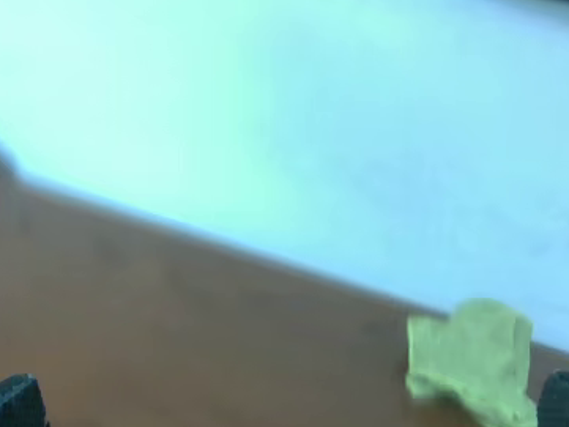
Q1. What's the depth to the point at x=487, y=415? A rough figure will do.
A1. Roughly 46 cm.

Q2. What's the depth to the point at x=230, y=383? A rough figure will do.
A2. Roughly 43 cm.

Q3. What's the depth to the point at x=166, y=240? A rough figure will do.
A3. Roughly 63 cm.

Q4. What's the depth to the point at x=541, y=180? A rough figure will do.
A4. Roughly 58 cm.

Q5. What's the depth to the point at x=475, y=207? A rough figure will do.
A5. Roughly 61 cm.

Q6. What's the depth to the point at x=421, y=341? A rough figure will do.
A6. Roughly 51 cm.

